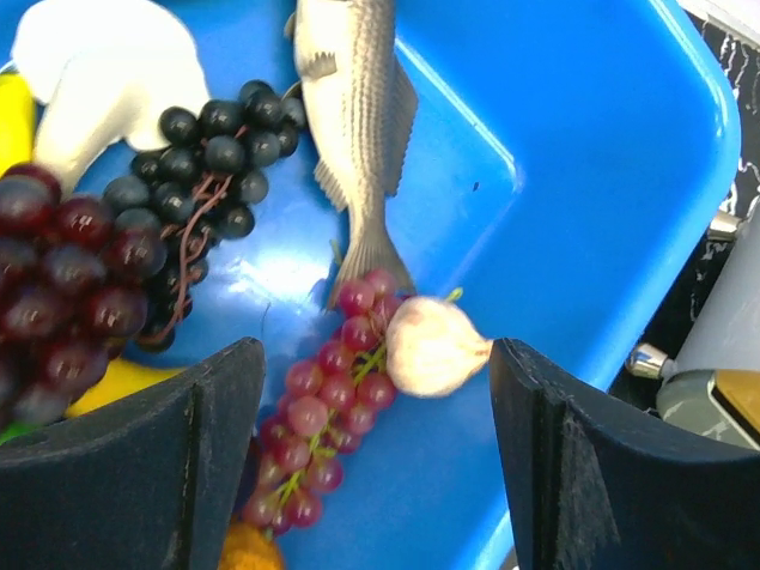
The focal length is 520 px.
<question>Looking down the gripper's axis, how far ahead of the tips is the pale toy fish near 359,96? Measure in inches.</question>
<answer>6.4 in</answer>
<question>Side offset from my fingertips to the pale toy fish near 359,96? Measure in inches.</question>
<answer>left 0.5 in</answer>
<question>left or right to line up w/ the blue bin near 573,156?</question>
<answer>right</answer>
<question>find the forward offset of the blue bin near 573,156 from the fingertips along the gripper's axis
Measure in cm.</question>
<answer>16.4 cm</answer>
